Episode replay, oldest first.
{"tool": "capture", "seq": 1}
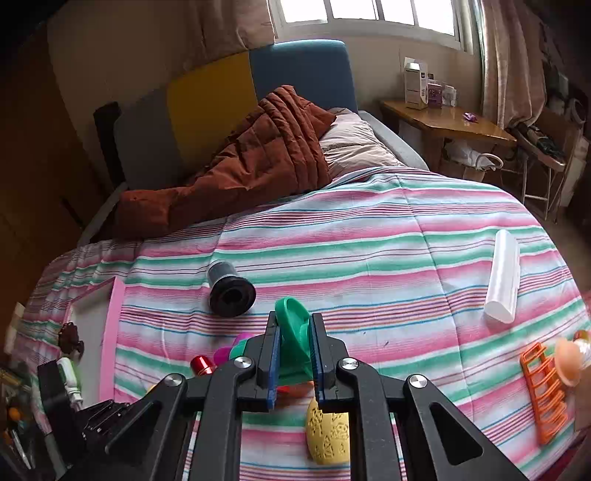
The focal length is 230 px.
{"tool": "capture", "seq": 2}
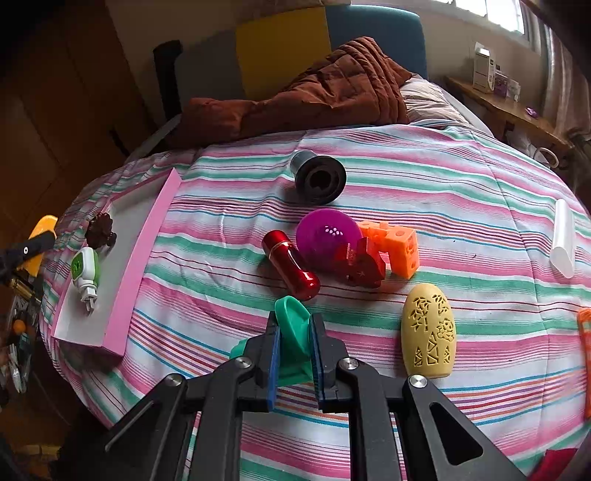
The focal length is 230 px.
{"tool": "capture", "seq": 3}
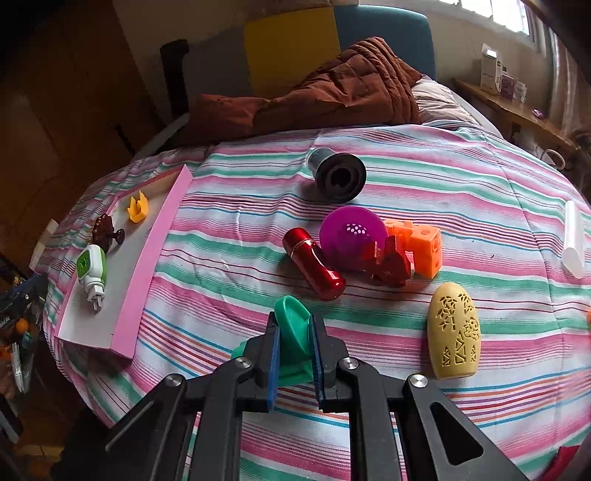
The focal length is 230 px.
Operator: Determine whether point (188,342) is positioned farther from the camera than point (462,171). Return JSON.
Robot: {"result": false}
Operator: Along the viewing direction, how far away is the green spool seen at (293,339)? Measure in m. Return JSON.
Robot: {"result_m": 0.105}
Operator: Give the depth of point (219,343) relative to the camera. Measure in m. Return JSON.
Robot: {"result_m": 0.169}
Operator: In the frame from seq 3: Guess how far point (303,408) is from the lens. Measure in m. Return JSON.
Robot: {"result_m": 0.129}
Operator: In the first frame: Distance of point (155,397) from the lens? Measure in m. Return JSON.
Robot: {"result_m": 0.054}
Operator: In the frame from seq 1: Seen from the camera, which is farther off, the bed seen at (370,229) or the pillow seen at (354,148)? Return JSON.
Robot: {"result": "pillow"}
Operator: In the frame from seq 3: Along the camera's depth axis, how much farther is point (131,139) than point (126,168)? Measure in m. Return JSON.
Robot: {"result_m": 0.461}
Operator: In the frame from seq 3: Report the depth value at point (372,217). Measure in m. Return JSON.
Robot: {"result_m": 0.162}
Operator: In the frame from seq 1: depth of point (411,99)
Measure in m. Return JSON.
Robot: {"result_m": 0.686}
